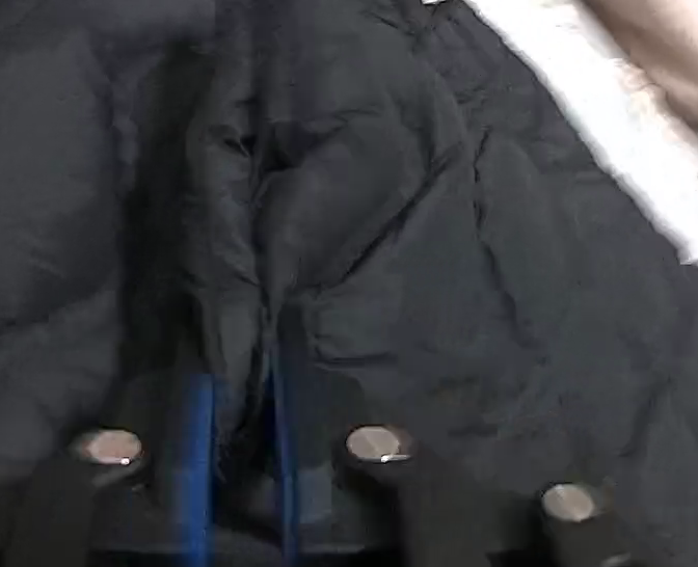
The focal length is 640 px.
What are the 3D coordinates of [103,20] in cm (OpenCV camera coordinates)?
(-6.2, -6.7, 14.5)

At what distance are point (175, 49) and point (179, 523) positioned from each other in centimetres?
13.3

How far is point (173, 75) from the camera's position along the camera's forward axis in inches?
6.19

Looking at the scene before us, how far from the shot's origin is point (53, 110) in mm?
126

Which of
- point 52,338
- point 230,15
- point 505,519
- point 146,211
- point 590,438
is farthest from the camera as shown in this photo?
point 590,438

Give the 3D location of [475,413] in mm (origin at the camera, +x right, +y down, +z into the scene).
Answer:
(38, 39, 185)

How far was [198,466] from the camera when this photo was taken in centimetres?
7.8

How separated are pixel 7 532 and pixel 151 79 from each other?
123 millimetres

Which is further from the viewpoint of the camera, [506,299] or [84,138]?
[506,299]

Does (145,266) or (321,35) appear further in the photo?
(321,35)

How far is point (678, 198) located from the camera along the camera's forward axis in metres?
0.483

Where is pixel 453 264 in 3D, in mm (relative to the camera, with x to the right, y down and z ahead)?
(31, -5, 188)

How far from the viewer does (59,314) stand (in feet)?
0.379

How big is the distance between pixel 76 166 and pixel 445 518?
0.339ft

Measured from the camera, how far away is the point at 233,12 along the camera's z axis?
178mm

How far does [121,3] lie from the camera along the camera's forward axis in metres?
0.151

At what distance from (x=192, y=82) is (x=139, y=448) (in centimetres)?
11.1

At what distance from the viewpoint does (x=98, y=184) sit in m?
0.129

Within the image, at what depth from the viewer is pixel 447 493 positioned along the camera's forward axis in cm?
7.6

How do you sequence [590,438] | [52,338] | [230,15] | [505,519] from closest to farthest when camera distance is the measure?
[505,519] < [52,338] < [230,15] < [590,438]

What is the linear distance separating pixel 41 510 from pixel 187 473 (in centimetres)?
1.9

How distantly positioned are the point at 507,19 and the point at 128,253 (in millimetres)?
341
